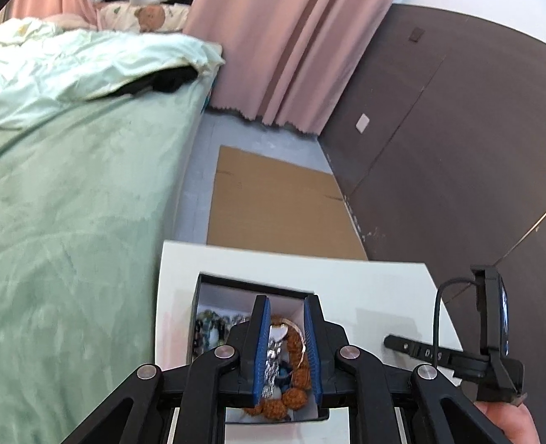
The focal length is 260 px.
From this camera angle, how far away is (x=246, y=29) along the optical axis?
1.126 meters

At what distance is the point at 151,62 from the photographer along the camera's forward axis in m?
0.493

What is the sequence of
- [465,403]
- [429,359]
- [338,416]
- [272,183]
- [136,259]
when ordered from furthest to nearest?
[272,183] > [136,259] > [338,416] > [429,359] > [465,403]

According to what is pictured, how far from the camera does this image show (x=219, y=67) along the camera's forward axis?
128.1cm

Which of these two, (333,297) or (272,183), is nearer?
(333,297)

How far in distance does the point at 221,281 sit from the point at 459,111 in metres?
0.978

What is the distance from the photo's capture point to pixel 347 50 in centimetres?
121.8

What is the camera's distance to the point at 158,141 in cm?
40.3

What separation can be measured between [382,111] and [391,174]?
0.365 metres

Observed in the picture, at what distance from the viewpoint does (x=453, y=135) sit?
2.339 feet

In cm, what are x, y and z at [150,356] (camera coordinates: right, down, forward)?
(-11.3, 12.0, 19.0)

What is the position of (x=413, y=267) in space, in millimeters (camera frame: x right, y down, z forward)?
(249, 79, 399)

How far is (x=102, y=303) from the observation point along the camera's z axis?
0.194 m

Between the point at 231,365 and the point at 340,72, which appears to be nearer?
the point at 231,365

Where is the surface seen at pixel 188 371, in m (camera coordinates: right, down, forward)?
(-0.026, 0.044, 0.064)

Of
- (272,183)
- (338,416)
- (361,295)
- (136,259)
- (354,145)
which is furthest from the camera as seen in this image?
(354,145)

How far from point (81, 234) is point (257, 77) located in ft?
4.583

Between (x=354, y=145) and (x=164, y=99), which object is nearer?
(x=164, y=99)

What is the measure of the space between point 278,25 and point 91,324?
4.952 ft

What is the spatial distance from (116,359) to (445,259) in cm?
87.4

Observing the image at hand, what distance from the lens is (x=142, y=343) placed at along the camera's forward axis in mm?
193

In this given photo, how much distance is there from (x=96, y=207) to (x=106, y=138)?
0.171 metres

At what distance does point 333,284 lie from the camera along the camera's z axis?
12.43 inches
